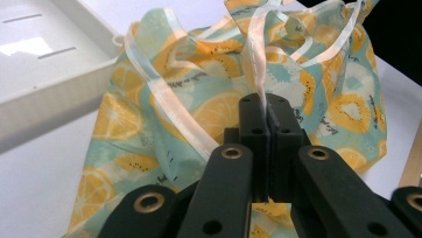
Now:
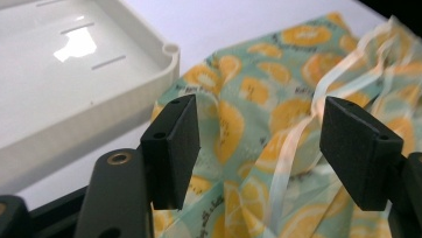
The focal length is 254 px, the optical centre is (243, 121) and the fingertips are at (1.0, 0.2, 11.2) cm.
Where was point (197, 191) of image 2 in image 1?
[143, 168]
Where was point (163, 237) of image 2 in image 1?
[105, 208]
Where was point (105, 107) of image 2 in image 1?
[50, 91]
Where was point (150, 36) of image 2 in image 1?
[101, 28]
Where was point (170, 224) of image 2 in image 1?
[113, 197]
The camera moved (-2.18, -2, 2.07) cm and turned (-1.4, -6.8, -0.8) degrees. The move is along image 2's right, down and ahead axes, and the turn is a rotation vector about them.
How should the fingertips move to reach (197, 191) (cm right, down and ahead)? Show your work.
Match in image 1: (143, 168)
Lens distortion: small
With the camera's turn undone = (143, 168) rotated by (1.4, 6.8, 0.8) degrees = (176, 159)
Disparity in y = 159 − 191 = -32 px
Pixels from centre = 159 − 121 = 38 px
Depth = (focal length × move down − pixels from centre × move ahead) / disparity = (254 × (-2) − 38 × 2.07) / (-32) = (-508 − 78.66) / (-32) = -586.66 / (-32) = 18.3 cm
Right of the camera = (x − centre x) × depth / focal length = (197 − 243) × 18.3 / 254 = -3.3 cm
Down from the camera = (y − centre y) × depth / focal length = (191 − 121) × 18.3 / 254 = 5.0 cm
From the fingertips = (right, down, depth) − fingertips = (-3.3, 5.0, 18.3) − (1.0, 0.2, 11.2) = (-4.3, 4.8, 7.1) cm
Between the fingers? no
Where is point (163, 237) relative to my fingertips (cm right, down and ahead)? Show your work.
Match in image 1: (105, 208)
Lens distortion: small
With the camera's turn undone = (105, 208) rotated by (1.4, 6.8, 0.8) degrees = (142, 195)
Disparity in y = 195 − 237 = -42 px
Pixels from centre = 195 − 121 = 74 px
Depth = (focal length × move down − pixels from centre × move ahead) / disparity = (254 × (-2) − 74 × 2.07) / (-42) = (-508 − 153.18) / (-42) = -661.18 / (-42) = 15.7 cm
Right of the camera = (x − centre x) × depth / focal length = (163 − 243) × 15.7 / 254 = -4.9 cm
Down from the camera = (y − centre y) × depth / focal length = (237 − 121) × 15.7 / 254 = 7.2 cm
From the fingertips = (right, down, depth) − fingertips = (-4.9, 7.2, 15.7) − (1.0, 0.2, 11.2) = (-5.9, 7.0, 4.5) cm
Between the fingers? no
